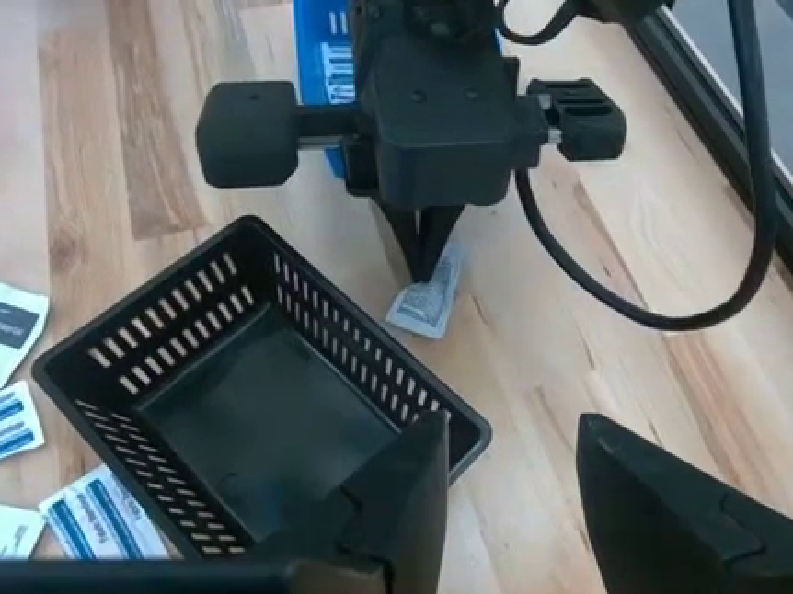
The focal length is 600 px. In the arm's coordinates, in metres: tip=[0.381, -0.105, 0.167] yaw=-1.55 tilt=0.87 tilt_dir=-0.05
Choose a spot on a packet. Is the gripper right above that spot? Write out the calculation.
Packet: pixel (425, 300)
Going straight down, the gripper lands at: (450, 570)
Offset right in the picture ≈ -0.015 m
Offset up in the picture ≈ 0.135 m
Picture right, in the arm's axes = (cos(yaw), sin(yaw)) = (cos(-1.55), sin(-1.55)) = (0.021, -1.000)
Picture up, in the arm's axes = (-sin(yaw), cos(yaw)) = (1.000, 0.021)
Move = offset right × picture right + offset up × picture up = -0.015 × (0.021, -1.000) + 0.135 × (1.000, 0.021) = (0.135, 0.018) m
New position = tip + move = (0.381, -0.105) + (0.135, 0.018) = (0.516, -0.087) m
Length of the move = √(0.135² + 0.018²) = 0.136 m
Lined up (within 0.02 m)? 0.136 ≥ 0.02, so no
